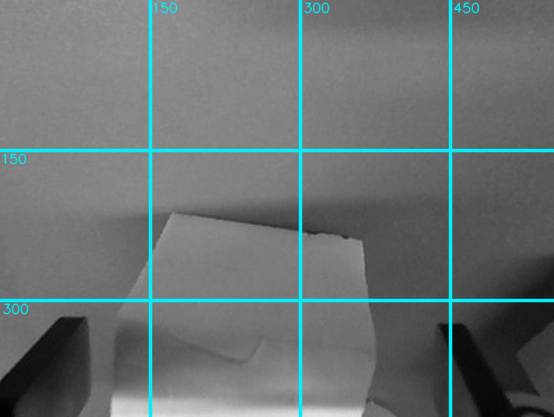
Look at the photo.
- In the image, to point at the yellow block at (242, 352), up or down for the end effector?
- Up, in the camera frame.
